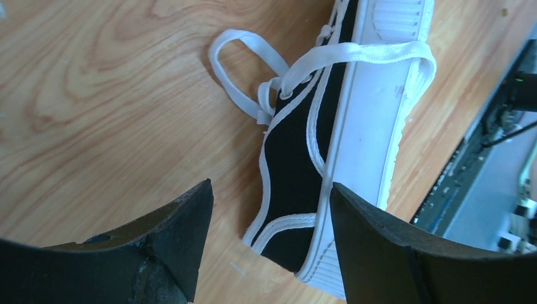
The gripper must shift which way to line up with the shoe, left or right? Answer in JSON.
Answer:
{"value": "right"}
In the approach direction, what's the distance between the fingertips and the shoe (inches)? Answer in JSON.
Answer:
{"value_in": 1.3}
